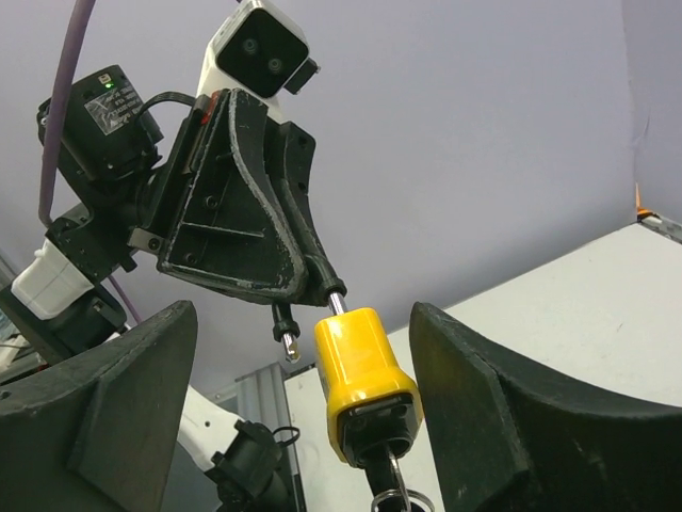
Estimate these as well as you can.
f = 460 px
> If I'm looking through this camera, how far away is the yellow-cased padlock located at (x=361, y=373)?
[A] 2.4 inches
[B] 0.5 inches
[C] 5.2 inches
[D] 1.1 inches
[C] 5.2 inches
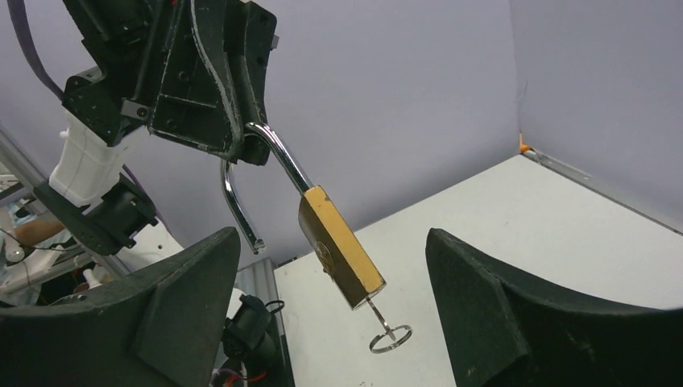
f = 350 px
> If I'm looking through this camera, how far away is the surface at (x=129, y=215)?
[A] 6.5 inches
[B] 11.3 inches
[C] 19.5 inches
[C] 19.5 inches
